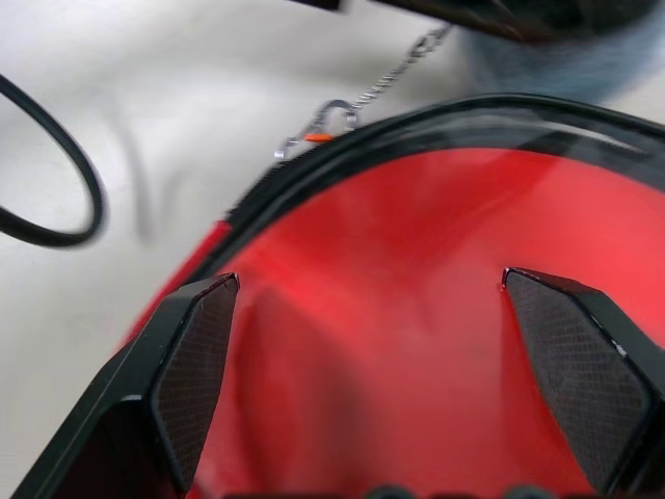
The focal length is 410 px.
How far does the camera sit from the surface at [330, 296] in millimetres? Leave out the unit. 110
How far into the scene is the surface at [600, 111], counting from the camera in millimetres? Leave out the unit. 123
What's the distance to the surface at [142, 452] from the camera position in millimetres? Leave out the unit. 61
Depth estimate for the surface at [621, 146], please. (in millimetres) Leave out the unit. 119
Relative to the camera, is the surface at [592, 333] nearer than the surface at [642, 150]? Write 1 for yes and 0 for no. 1
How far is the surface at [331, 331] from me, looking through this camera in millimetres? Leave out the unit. 106
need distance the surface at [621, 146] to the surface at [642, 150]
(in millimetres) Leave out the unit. 6
